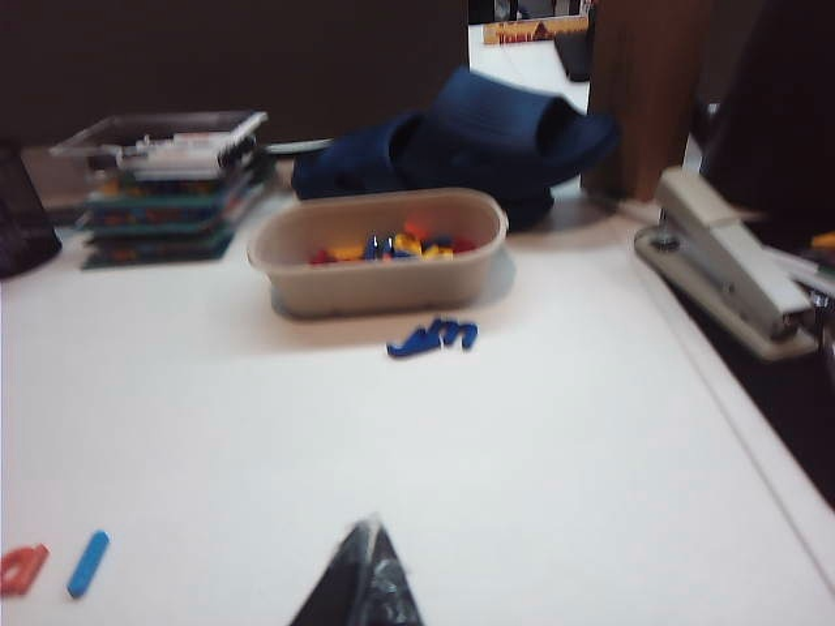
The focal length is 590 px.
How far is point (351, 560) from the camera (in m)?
0.086
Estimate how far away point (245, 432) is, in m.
0.352
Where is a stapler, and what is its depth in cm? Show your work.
Pixel: (699, 247)
Endpoints: (661, 207), (807, 352)
Size in the image = √((807 - 661)² + (352 - 207)²) = 206 px
Actual size ≈ 14.4 cm
Distance = focal length × actual size / size in the image = 590 × 14.4 / 206 = 41.2 cm
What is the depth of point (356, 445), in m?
0.337
